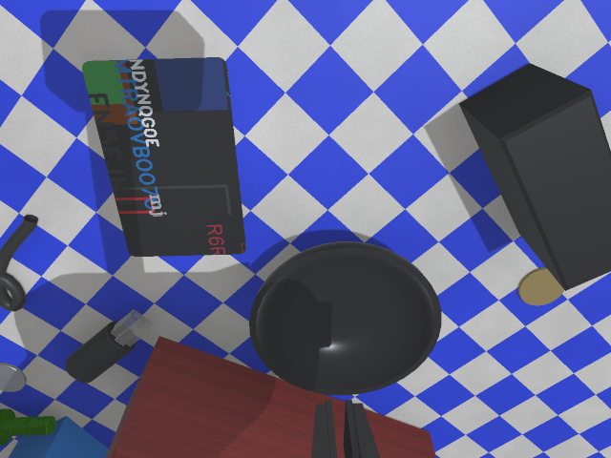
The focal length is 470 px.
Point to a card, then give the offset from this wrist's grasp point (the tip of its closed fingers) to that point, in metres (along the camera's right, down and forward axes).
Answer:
(170, 154), offset (-0.063, -0.081, 0.069)

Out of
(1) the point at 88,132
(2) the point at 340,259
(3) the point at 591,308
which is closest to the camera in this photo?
(1) the point at 88,132

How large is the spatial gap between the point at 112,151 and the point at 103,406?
15.8 centimetres

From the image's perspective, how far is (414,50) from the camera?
171 millimetres

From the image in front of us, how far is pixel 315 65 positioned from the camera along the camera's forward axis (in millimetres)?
173

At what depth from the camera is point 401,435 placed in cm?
26.2

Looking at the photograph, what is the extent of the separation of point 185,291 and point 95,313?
0.159 feet

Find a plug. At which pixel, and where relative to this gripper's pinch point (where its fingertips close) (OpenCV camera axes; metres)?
(107, 347), offset (-0.104, 0.007, 0.103)

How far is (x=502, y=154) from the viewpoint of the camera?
0.487 ft

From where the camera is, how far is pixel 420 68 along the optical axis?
174 millimetres

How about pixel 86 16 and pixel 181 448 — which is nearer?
pixel 86 16

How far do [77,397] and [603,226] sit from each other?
10.58 inches

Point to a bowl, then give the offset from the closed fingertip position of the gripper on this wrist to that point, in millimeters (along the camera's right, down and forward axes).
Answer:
[345,319], offset (11, -6, 108)

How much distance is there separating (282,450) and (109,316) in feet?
0.35

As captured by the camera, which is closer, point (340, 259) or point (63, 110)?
point (63, 110)

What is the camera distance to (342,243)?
0.19 m

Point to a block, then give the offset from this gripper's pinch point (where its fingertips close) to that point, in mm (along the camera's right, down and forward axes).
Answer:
[549,168], offset (68, -69, 25)

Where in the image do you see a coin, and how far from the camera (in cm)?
[539,287], 22.2 cm

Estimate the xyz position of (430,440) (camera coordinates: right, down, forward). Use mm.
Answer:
(72, 122, 269)

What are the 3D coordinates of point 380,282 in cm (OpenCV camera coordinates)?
(3.5, 2.5, 21.8)

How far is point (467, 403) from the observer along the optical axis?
264 millimetres

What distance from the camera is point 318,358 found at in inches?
9.14

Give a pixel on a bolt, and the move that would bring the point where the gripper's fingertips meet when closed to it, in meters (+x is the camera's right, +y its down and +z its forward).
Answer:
(24, 426), offset (-0.163, 0.058, 0.134)
